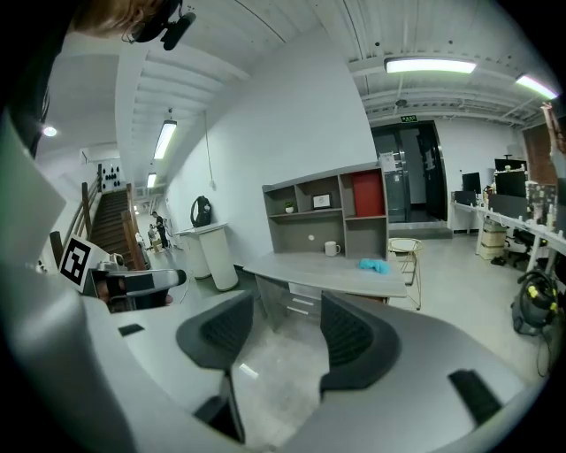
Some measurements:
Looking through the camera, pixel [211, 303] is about 7 cm away.
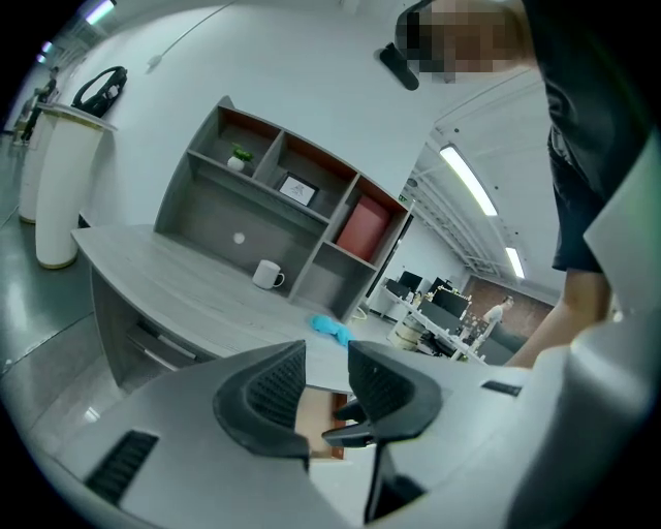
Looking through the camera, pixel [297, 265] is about 69 cm away.
